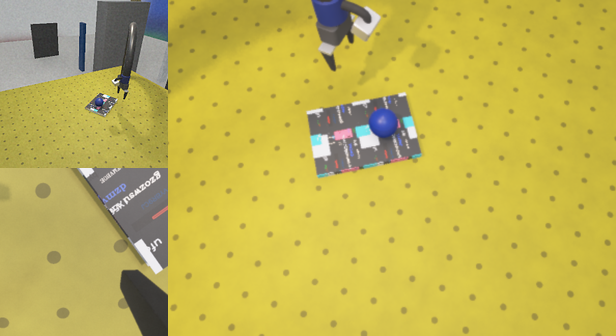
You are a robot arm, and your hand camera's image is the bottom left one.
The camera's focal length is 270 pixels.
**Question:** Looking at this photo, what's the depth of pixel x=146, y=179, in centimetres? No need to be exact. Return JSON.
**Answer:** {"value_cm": 19}

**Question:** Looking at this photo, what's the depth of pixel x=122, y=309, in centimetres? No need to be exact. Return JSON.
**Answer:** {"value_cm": 25}

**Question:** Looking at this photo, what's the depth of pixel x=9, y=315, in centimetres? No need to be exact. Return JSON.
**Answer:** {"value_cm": 23}

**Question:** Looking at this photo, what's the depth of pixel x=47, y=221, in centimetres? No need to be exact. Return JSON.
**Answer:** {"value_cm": 21}

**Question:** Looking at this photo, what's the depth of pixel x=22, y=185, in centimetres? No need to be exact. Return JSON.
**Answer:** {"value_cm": 19}

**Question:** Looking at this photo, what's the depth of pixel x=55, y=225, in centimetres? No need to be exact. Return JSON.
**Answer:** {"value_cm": 21}

